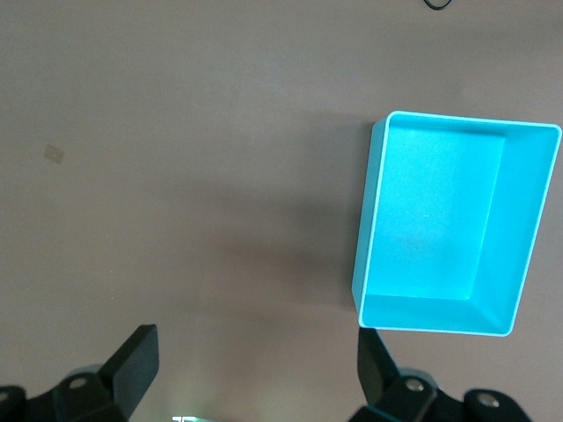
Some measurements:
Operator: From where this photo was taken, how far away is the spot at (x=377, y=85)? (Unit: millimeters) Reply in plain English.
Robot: Measured from the camera, the spot at (x=377, y=85) is 533 mm away.
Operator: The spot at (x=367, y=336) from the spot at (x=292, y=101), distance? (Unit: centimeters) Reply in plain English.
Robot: The estimated distance from the spot at (x=292, y=101) to the spot at (x=367, y=336) is 45.9 cm.
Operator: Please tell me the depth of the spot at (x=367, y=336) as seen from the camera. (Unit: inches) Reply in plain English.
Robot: From the viewpoint of this photo, the spot at (x=367, y=336) is 5.4 in away.
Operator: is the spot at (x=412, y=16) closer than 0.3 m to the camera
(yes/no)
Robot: No.
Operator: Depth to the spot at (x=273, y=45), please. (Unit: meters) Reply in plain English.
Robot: The estimated depth of the spot at (x=273, y=45) from the camera is 0.519 m.
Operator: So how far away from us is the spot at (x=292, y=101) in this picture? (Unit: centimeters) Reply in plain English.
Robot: The distance between the lens and the spot at (x=292, y=101) is 53.7 cm.
